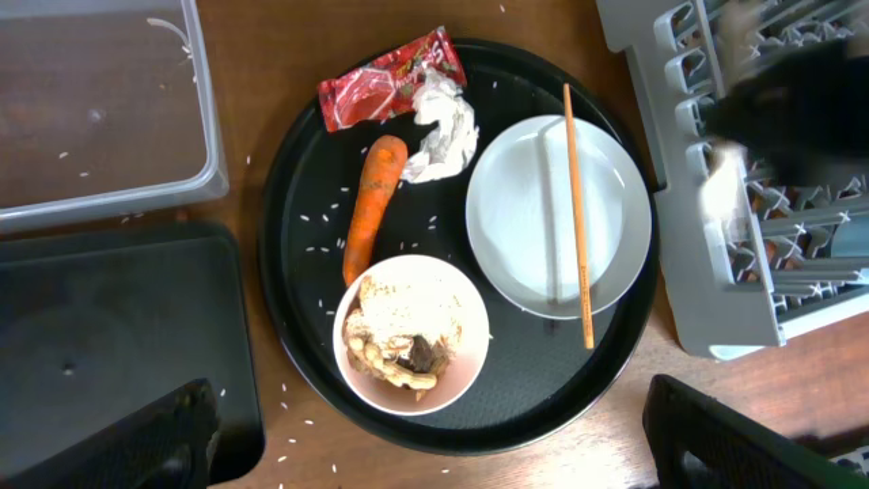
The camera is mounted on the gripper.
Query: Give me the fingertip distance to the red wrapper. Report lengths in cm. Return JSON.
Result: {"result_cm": 32.9}
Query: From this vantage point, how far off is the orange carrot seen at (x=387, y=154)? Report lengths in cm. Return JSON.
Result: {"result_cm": 36.1}
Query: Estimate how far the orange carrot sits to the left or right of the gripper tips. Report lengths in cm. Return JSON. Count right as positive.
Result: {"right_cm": -3.9}
